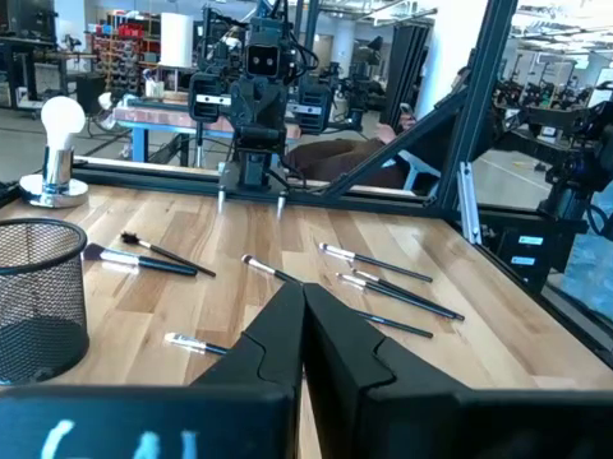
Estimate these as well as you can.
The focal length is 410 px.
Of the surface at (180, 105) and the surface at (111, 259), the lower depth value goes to the surface at (111, 259).
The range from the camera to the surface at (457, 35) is 11 feet.
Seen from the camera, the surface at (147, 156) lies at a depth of 6 feet.
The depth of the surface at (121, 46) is 14 feet.
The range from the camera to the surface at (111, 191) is 2 feet.
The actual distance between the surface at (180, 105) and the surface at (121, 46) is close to 11 feet.
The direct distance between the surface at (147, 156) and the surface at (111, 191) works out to 4 feet.
